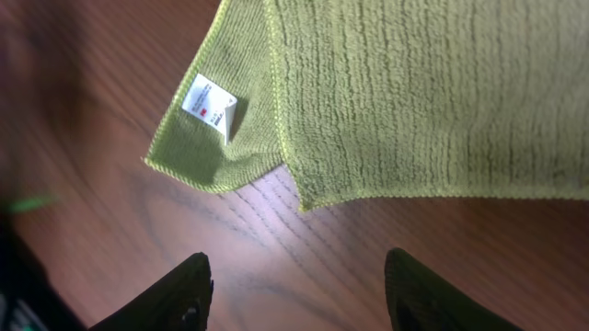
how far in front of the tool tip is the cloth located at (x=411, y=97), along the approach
6.1 cm.

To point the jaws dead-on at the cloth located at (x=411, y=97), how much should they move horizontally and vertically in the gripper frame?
Go 5.3 cm to the right and 4.3 cm up.

